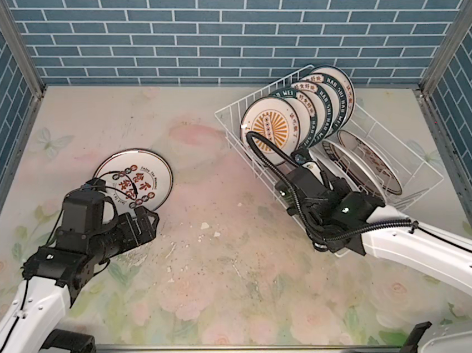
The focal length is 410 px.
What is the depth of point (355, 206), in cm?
60.2
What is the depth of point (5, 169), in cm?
109.8
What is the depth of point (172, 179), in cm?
100.4
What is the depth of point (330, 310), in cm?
83.4
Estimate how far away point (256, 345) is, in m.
0.79
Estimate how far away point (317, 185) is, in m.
0.65
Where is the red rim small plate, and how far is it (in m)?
(348, 86), 1.029 m
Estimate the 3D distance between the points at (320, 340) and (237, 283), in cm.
19.1
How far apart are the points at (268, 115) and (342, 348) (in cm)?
53.4
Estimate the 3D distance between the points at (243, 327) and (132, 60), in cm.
76.8
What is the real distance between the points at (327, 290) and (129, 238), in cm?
43.2
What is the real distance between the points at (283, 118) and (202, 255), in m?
0.38
